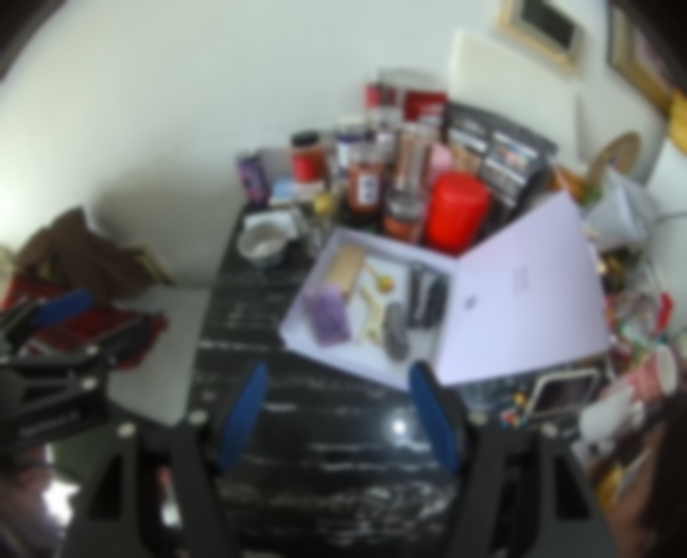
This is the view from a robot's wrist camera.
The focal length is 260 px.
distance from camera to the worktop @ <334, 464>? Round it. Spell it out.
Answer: Thirty-one centimetres
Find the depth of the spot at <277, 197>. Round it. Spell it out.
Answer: Fifty-seven centimetres
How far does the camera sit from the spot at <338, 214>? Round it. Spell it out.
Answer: Forty-five centimetres
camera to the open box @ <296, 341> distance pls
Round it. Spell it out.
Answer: Thirty-seven centimetres
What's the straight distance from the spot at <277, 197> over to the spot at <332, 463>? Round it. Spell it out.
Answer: Fifty-four centimetres
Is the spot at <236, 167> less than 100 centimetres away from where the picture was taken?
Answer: Yep
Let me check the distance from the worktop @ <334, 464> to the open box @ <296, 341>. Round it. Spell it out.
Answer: Eighteen centimetres
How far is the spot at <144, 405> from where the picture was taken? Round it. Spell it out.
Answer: Sixty-one centimetres
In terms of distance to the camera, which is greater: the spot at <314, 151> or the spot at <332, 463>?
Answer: The spot at <314, 151>
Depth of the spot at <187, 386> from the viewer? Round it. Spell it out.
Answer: Sixty-six centimetres
